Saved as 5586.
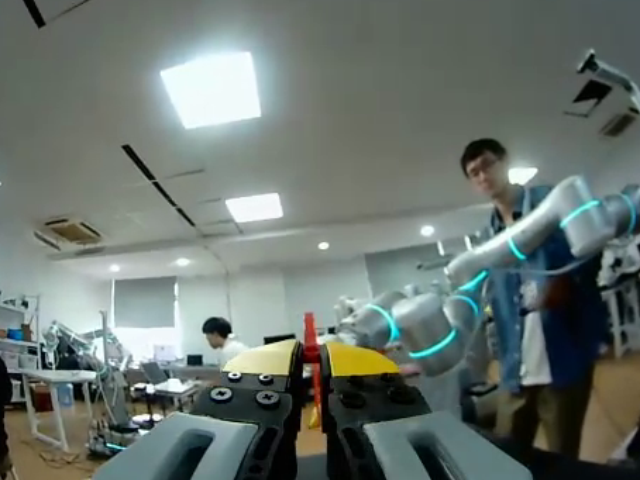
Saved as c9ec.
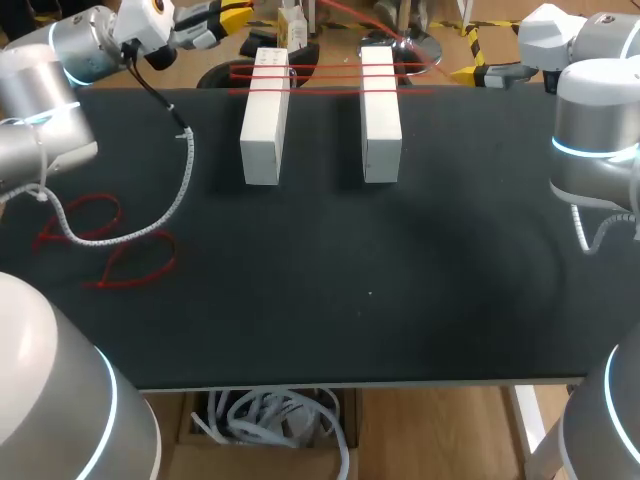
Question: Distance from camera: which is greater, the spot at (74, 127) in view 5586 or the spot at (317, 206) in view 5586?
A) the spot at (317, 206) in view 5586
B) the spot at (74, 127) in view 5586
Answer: A

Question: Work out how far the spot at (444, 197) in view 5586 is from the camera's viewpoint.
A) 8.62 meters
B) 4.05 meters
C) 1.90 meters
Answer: B

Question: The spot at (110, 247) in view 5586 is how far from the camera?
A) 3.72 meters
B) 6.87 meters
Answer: A

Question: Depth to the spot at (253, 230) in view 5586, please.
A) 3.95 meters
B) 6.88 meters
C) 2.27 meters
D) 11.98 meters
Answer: A

